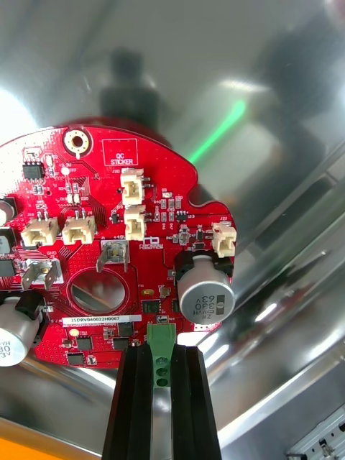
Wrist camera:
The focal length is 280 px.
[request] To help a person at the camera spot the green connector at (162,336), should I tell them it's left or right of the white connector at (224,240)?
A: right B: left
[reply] B
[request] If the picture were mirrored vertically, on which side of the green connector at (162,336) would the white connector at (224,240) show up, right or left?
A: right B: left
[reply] A
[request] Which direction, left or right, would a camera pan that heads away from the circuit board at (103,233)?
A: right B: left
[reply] A
